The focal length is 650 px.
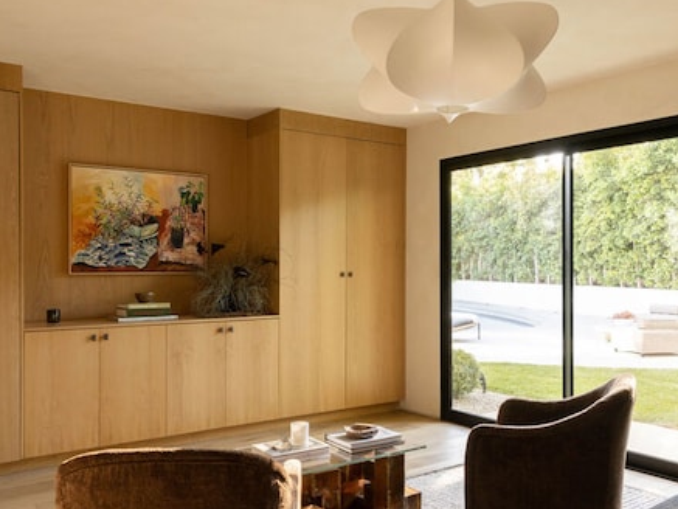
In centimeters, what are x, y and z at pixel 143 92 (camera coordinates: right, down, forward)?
(-133, -111, 453)

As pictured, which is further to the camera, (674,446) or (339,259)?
(339,259)

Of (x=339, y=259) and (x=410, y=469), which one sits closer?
(x=410, y=469)

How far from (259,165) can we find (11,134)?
71.5 inches

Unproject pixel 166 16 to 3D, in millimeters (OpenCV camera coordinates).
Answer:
(-815, -1128, 3155)

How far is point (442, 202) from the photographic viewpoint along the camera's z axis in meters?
5.19

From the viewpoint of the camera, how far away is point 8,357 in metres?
3.86

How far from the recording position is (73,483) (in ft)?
5.07

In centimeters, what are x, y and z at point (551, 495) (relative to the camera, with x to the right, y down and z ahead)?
(73, 82, 218)

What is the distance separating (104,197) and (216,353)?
136 cm

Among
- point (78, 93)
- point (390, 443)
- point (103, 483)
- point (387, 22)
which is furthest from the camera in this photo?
point (78, 93)

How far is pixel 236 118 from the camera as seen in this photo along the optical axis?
5304mm

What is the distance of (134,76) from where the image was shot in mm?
4158

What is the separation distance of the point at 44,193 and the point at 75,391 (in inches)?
54.9

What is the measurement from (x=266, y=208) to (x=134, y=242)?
1.00 metres

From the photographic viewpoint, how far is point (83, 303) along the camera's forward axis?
4665 millimetres

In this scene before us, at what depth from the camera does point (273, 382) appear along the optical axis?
4865 mm

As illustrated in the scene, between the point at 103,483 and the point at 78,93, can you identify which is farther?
the point at 78,93

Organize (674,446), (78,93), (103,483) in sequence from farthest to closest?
1. (78,93)
2. (674,446)
3. (103,483)

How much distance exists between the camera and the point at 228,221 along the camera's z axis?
17.3 feet

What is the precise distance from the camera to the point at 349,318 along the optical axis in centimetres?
526

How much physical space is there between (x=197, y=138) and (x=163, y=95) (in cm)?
58

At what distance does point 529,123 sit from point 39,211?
11.1 feet
